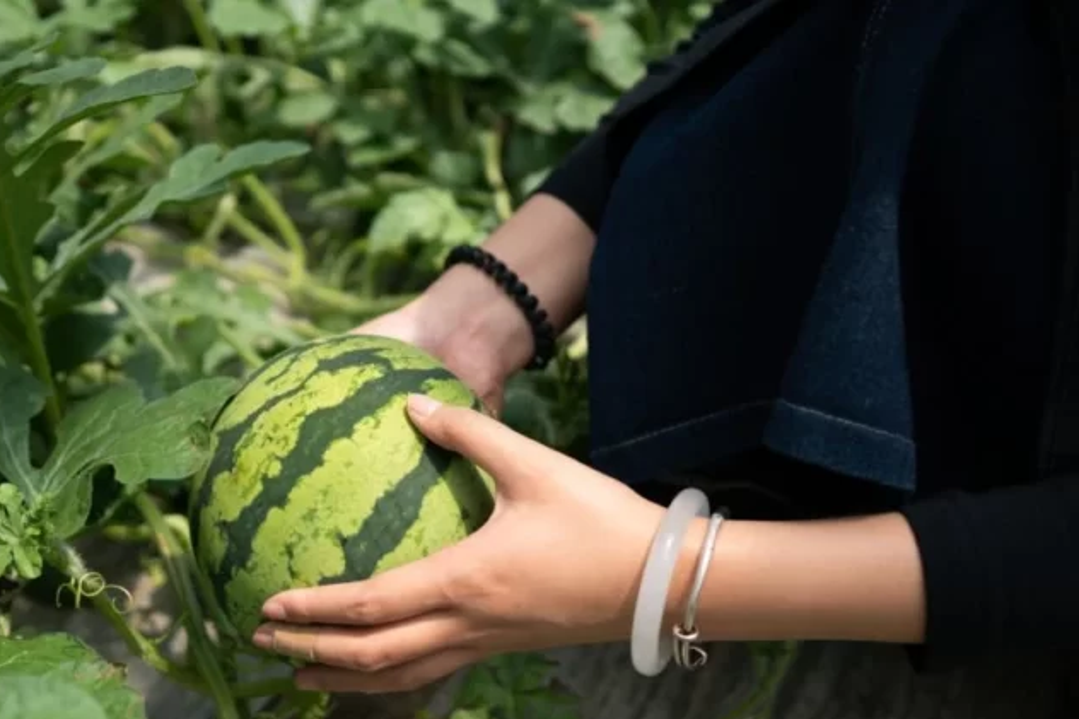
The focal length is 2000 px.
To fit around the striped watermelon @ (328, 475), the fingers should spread 4.8 inches.
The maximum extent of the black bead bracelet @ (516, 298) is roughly 2.6 inches.
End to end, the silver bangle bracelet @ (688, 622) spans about 2.5 inches.
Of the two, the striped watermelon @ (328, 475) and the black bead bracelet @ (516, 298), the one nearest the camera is the striped watermelon.
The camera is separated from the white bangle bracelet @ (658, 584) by 29.4 inches.
